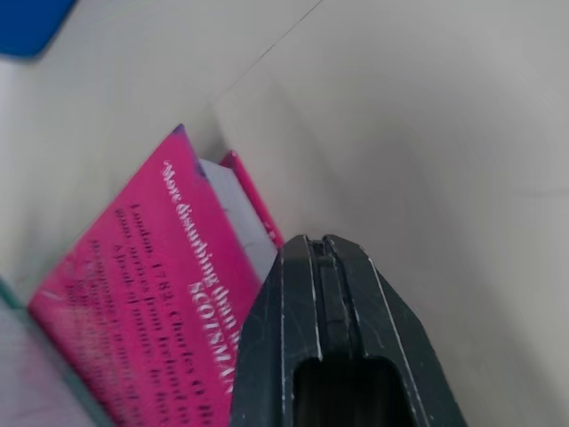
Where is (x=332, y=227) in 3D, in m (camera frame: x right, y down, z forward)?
(0.016, 0.004, 0.107)

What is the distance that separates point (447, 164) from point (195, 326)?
0.279 feet

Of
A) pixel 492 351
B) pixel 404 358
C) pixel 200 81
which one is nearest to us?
pixel 404 358

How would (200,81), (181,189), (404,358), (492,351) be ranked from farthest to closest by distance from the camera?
(200,81)
(181,189)
(492,351)
(404,358)

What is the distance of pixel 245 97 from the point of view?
136mm

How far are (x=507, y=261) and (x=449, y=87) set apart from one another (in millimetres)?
49

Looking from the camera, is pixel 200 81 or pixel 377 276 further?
pixel 200 81

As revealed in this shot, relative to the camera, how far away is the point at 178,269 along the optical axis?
0.109 m

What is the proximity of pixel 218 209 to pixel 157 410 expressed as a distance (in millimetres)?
67

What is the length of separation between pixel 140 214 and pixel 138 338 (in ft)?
0.137

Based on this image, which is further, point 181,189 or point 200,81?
point 200,81

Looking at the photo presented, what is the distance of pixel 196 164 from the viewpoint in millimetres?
109

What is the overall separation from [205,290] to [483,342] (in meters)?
0.074

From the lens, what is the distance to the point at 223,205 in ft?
0.347

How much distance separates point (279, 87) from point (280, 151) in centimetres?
2.4

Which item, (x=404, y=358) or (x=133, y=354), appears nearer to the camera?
(x=404, y=358)

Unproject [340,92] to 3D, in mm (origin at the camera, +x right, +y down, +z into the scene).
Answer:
(19, -39, 112)

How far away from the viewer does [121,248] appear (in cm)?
12.4

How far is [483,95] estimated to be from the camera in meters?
0.091

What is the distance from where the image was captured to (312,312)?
6.2 cm

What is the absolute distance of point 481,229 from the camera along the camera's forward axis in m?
0.086

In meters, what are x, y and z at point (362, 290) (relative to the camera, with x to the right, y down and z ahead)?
(0.015, 0.015, 0.066)

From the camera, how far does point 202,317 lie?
0.338ft
